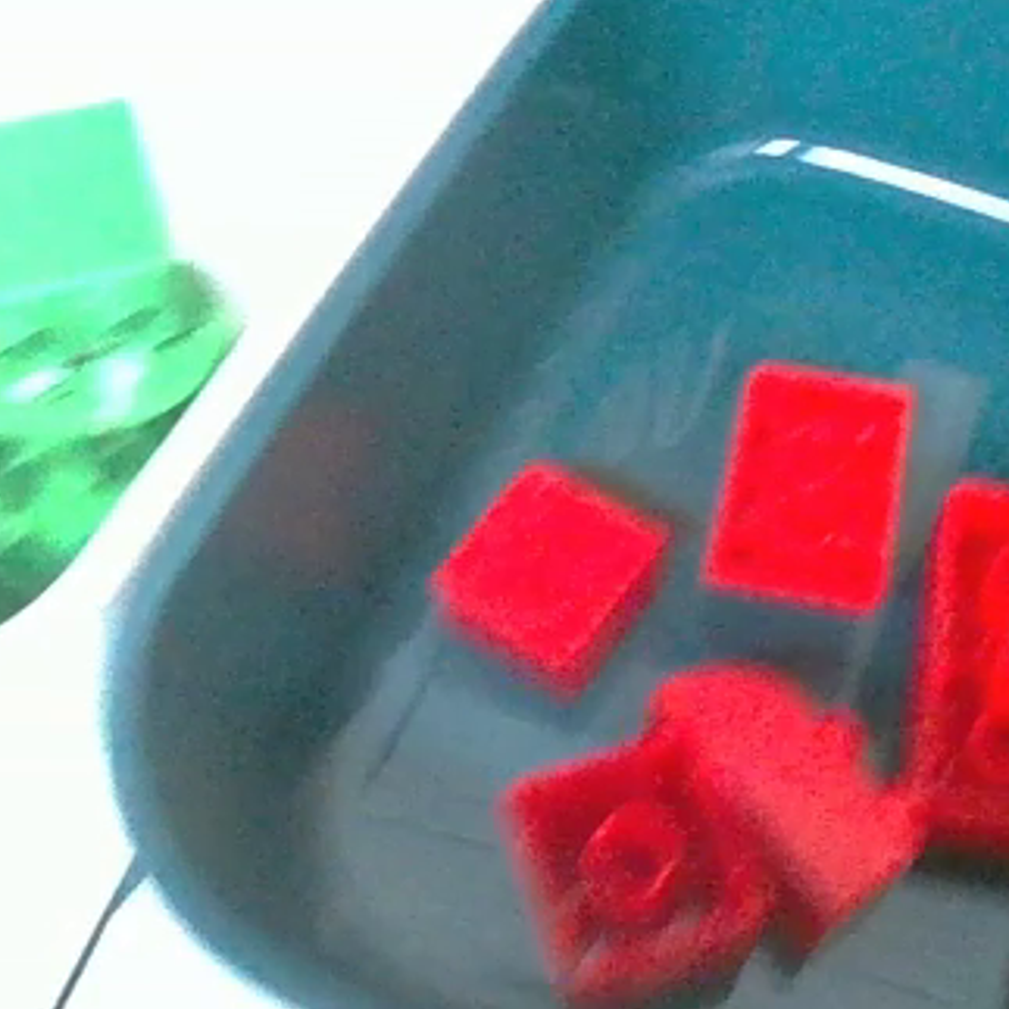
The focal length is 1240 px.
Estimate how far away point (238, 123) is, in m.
0.307
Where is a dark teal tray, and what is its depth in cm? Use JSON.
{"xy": [320, 473], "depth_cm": 20.5}
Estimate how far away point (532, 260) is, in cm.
25.0
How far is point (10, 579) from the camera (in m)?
0.232
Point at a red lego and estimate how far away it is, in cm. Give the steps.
Location: (804, 488)
Edge pixels: (726, 474), (902, 504)
Size in pixels = sqrt((902 - 726)**2 + (504 - 474)**2) = 179 px
Real size ~ 3.3 cm
Distance = focal length * real size / size in pixels = 1240 * 3.3 / 179 = 22.9 cm
